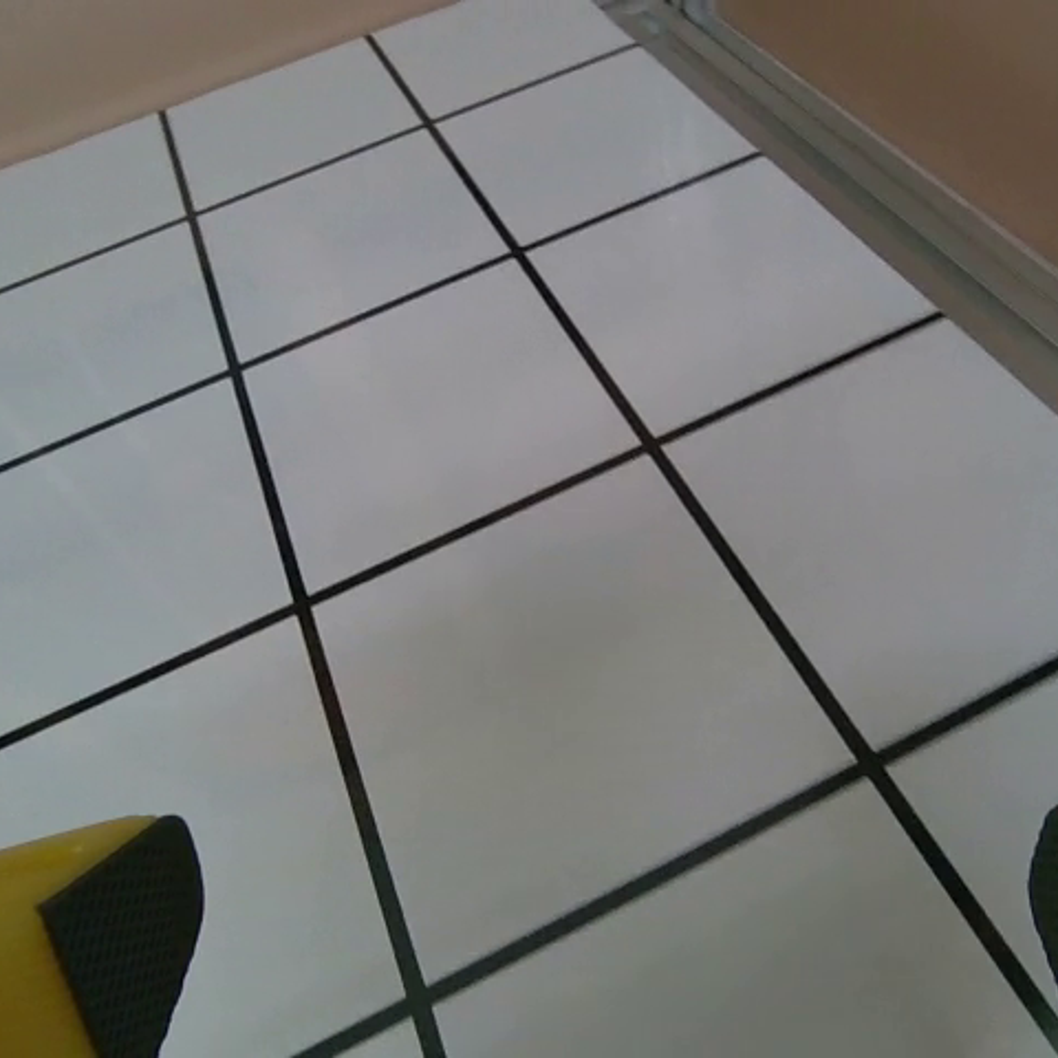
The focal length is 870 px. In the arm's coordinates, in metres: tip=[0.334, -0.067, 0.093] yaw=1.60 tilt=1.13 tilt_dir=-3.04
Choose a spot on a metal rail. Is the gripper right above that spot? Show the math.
Metal rail: at (995, 287)
Where the gripper would land: (685, 1000)
Offset right in the image: about 0.103 m
Offset up in the image: about 0.181 m
Image right, in the arm's axes = (cos(yaw), sin(yaw)) = (cos(1.60), sin(1.60)) = (-0.029, 1.000)
Image up, in the arm's axes = (-sin(yaw), cos(yaw)) = (-1.000, -0.029)
Move = offset right * image right + offset up * image up = 0.103 * (-0.029, 1.000) + 0.181 * (-1.000, -0.029) = (-0.184, 0.098) m
New position = tip + move = (0.334, -0.067) + (-0.184, 0.098) = (0.150, 0.031) m
Distance to move = sqrt((-0.184)^2 + 0.098^2) = 0.208 m
Lined up (within 0.02 m)? 0.208 >= 0.02, so no
